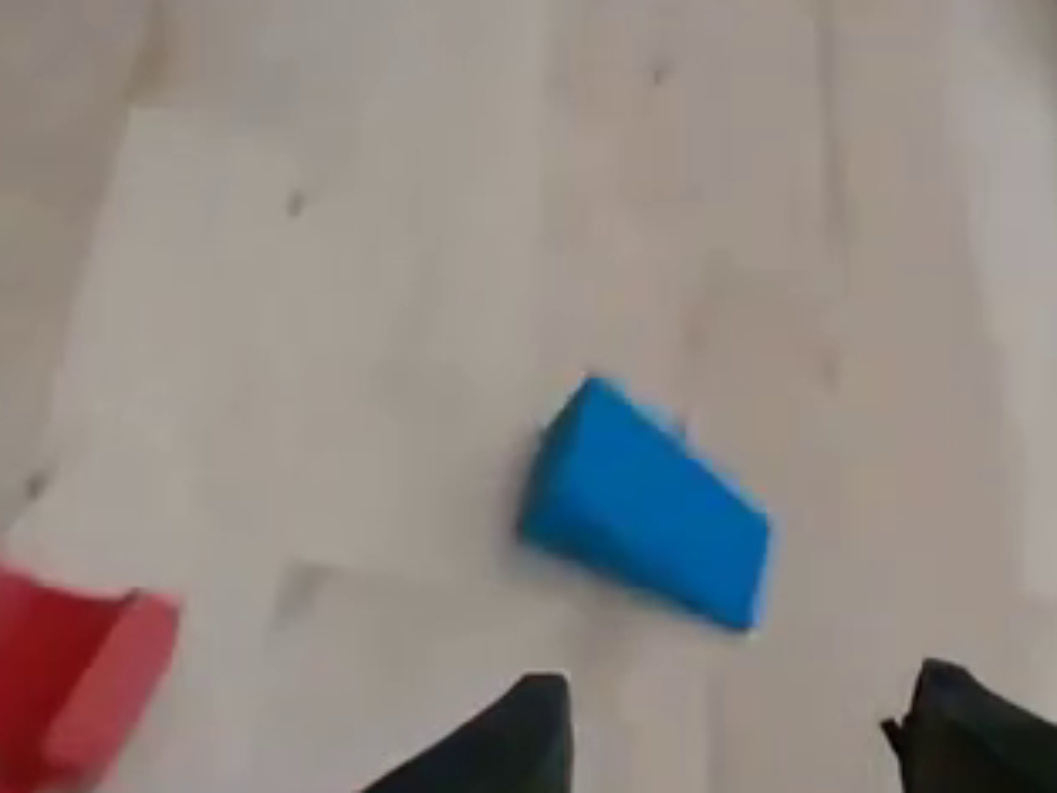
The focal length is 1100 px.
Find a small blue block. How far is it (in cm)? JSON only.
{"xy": [629, 507], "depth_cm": 22.5}
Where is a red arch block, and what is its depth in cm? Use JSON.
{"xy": [5, 666], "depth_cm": 17.2}
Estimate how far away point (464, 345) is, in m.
0.245
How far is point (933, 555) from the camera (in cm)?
28.3
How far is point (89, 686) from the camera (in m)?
0.163
